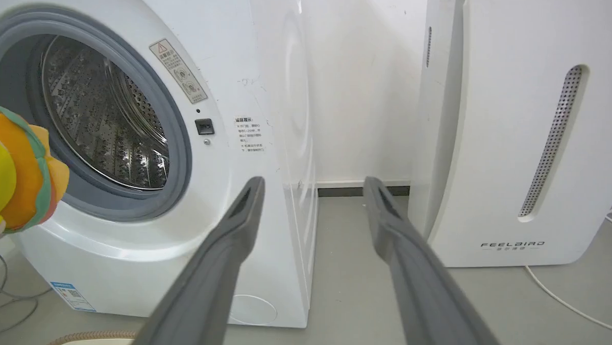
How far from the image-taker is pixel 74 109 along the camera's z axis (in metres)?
0.495

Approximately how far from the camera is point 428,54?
53.2 centimetres

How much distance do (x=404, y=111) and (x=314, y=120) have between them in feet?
0.955

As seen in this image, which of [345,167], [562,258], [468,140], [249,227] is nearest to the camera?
[249,227]

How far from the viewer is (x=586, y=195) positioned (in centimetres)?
49.5

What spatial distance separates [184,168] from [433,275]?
387 millimetres

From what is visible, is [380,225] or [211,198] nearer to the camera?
[380,225]

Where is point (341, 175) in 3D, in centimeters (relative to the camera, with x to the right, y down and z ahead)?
(13.3, 1.0, 94.6)

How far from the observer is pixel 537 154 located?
45.4 cm

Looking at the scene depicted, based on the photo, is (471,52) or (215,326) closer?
(215,326)

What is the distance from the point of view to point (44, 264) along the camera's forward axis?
53.5 centimetres

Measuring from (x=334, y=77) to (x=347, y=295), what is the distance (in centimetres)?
62.1

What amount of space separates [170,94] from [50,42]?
265mm

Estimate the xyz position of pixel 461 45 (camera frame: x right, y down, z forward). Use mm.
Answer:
(267, -219, 417)

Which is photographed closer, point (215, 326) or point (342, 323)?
point (215, 326)

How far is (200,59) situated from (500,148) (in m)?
0.526

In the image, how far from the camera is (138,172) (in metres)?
0.573

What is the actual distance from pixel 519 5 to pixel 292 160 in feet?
1.385

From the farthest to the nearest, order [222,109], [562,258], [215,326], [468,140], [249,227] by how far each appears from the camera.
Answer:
[562,258] > [468,140] > [222,109] > [249,227] > [215,326]

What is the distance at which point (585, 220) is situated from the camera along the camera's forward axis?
53.1cm

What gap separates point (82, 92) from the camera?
0.497 m

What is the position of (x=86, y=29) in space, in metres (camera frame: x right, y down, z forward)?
(-0.272, -0.176, 0.297)

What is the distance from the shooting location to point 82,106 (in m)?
0.506
